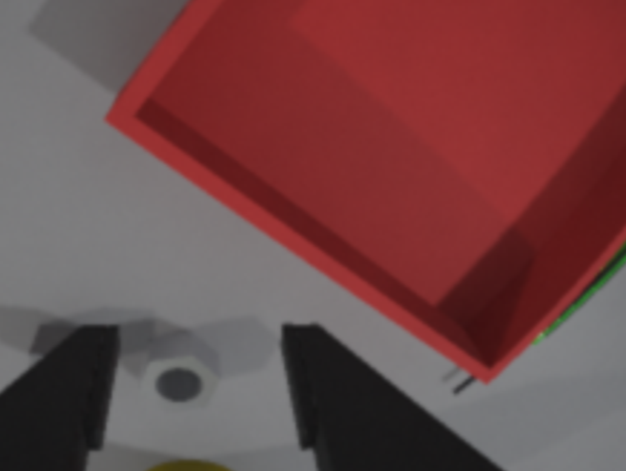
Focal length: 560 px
[INFO] the spot at pixel (x=15, y=50) depth from viewpoint: 17.2 cm
[INFO] true distance the spot at pixel (x=179, y=150) to the spot at pixel (x=213, y=107): 3.5 cm
[INFO] the tray seen at (x=460, y=33) distance from viewpoint: 20.1 cm
